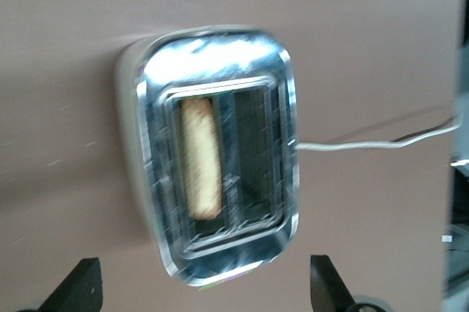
1.7 centimetres wide hole, the bread pass or not
a) Yes b) No
b

Can you tell how far the toaster is from the camera?
a) 31 centimetres b) 15 centimetres
a

How long is the bread in reality?
a) 12 centimetres b) 3 centimetres c) 2 centimetres d) 6 centimetres
a

